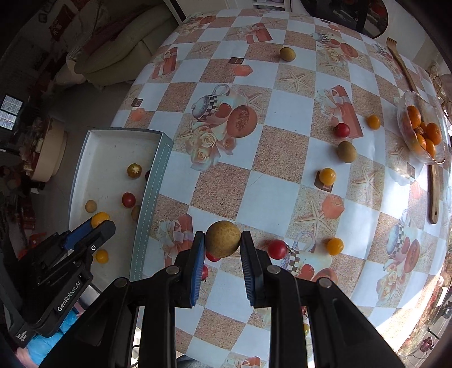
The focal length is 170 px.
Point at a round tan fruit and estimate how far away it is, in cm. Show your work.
Position in the image: (222, 234)
Opposite edges: (219, 257), (225, 220)
Apparent size = √((225 - 219)² + (257 - 220)²) = 37 px
True size ≈ 2.5 cm
Depth = focal length · true size / apparent size = 170 · 2.5 / 37 = 11.5 cm
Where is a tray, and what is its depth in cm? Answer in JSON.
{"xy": [101, 179], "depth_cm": 27.8}
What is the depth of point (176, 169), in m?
0.24
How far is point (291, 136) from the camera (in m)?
0.21
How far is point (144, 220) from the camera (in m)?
0.22
